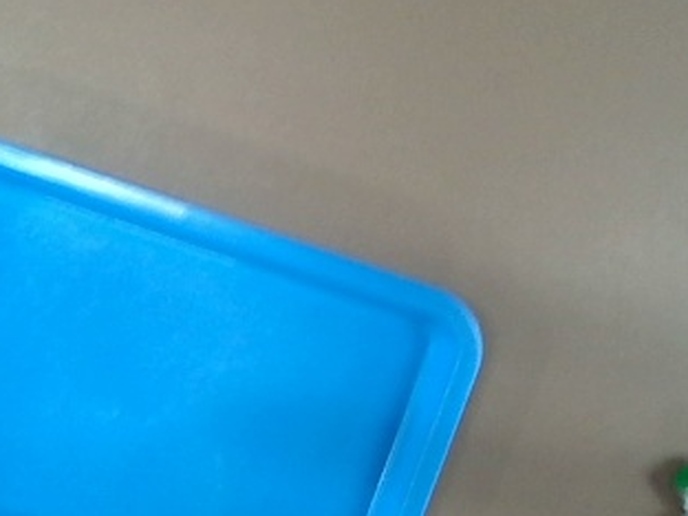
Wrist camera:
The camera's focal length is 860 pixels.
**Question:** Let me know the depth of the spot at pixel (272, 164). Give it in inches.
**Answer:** Its depth is about 20 inches.

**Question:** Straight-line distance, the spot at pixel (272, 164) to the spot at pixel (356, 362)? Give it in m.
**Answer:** Estimated: 0.13 metres.

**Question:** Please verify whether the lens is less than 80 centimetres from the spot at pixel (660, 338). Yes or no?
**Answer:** yes

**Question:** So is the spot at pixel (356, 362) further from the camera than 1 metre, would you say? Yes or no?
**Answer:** no

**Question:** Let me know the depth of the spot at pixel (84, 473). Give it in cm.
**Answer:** It's 50 centimetres away.

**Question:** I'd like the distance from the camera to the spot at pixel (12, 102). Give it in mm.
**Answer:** The depth is 486 millimetres.

